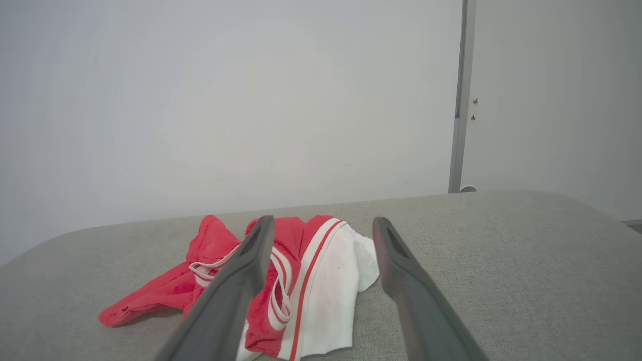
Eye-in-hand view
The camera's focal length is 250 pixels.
**Length of the straight line joining point [364, 295] and point [517, 20]?
A. 37.3 cm
B. 59.7 cm**
B.

**Which has the lower depth value, point [86, 95] or point [338, 295]?
A. point [86, 95]
B. point [338, 295]**
B.

**How far is point [433, 149] from me, looking through this camera?
A. 56.6 cm
B. 14.4 cm
C. 28.5 cm**
A.

**Next: point [517, 20] or point [510, 250], which is closer to the camera?
A. point [510, 250]
B. point [517, 20]**
A.

**What's the depth of point [63, 222] in this frame?
A. 103.3 cm
B. 151.9 cm
C. 70.3 cm**
C.

